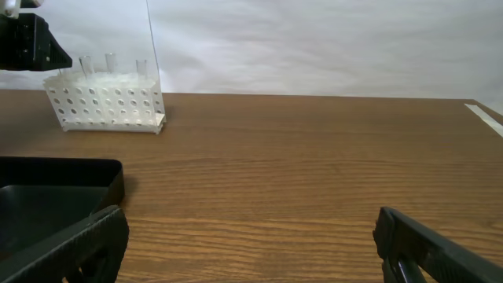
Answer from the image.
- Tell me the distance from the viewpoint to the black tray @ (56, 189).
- Approximately 33.5 cm
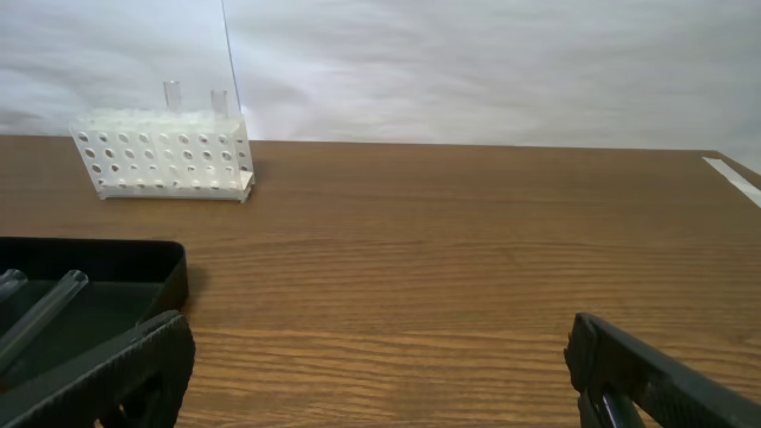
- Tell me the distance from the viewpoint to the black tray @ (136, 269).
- Approximately 33.3 cm
